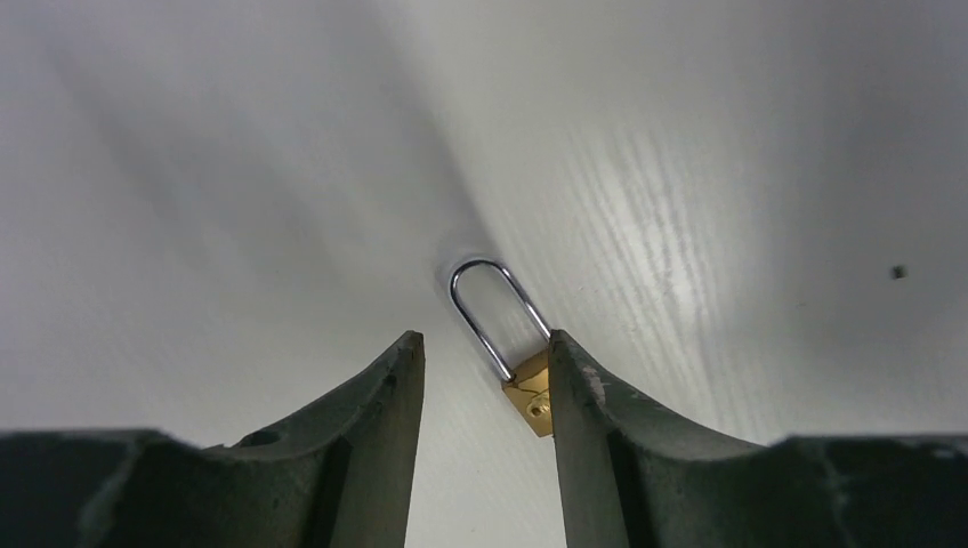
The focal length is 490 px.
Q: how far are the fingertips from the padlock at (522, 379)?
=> approximately 3.7 cm
